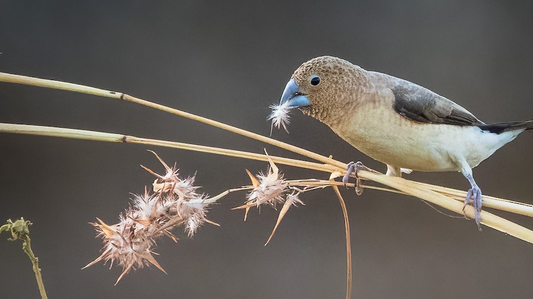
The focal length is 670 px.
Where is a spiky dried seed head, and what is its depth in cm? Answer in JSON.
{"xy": [151, 220], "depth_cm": 21.0}
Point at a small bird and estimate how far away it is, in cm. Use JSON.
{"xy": [400, 120], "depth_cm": 24.6}
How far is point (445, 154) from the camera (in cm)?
24.5
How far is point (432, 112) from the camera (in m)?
0.252
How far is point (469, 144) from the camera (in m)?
0.250
